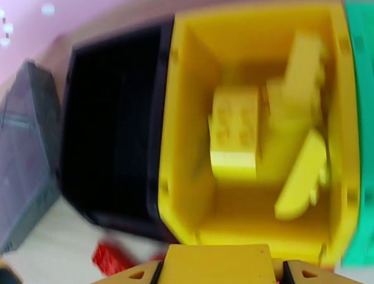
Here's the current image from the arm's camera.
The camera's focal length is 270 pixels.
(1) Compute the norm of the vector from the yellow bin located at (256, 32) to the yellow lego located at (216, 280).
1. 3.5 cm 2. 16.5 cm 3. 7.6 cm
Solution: 2
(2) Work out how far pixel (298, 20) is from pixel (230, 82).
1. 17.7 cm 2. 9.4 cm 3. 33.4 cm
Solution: 2
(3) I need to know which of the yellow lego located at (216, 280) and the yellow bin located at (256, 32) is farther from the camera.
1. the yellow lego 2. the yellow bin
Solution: 2
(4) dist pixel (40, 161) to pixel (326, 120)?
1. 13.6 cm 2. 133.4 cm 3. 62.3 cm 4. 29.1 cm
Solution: 4
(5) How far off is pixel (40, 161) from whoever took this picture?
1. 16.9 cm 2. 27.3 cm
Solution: 2
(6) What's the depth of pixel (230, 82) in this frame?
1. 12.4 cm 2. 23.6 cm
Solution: 2
